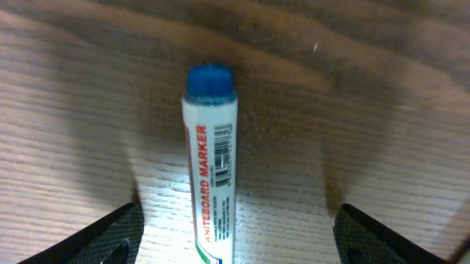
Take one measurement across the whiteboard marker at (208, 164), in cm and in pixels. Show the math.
Physical span ≈ 1.4 cm
Endpoints: (189, 164), (235, 164)
Span in the image = 235 − 189 = 46 px
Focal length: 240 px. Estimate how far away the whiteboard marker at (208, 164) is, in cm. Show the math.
Distance = focal length × physical span / span in the image = 240 × 1.4 / 46 = 7.3 cm
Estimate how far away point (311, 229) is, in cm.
10.5
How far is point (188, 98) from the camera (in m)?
0.066
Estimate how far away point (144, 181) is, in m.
0.093
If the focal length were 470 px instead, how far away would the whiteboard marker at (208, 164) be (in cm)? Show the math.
Distance = focal length × physical span / span in the image = 470 × 1.4 / 46 = 14.3 cm
